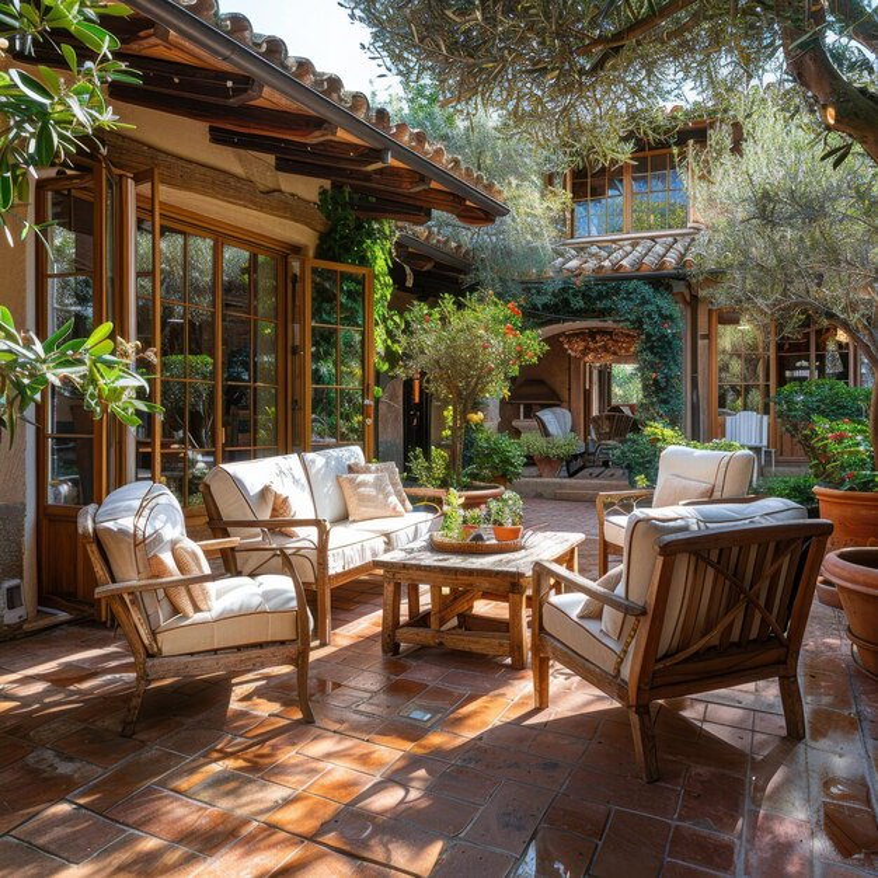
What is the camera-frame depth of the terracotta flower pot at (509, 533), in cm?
359.6
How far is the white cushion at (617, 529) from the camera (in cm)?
451.6
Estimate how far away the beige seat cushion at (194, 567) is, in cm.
274.4
